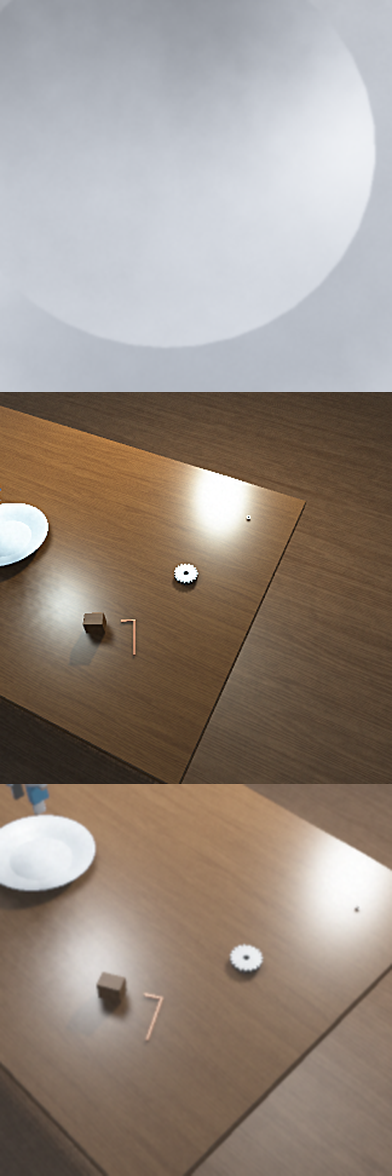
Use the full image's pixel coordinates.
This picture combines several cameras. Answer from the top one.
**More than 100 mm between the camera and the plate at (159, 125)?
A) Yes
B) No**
A

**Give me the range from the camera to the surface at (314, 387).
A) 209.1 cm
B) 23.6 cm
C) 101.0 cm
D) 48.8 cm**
B

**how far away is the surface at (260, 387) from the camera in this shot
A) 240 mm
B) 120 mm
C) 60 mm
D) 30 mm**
A

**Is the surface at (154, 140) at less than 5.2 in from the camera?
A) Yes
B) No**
B

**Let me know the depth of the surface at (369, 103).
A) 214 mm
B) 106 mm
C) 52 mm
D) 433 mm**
A

